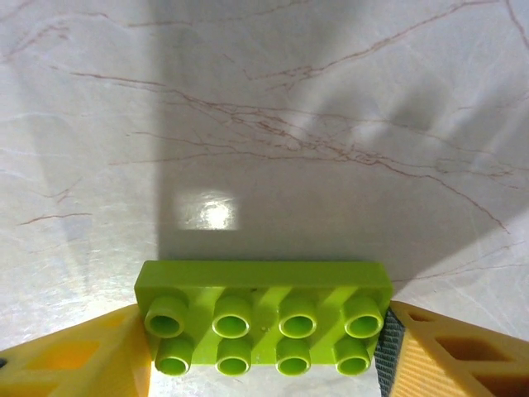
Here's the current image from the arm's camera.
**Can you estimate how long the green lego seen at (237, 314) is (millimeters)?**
58 millimeters

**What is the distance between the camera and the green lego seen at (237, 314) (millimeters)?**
77 millimeters

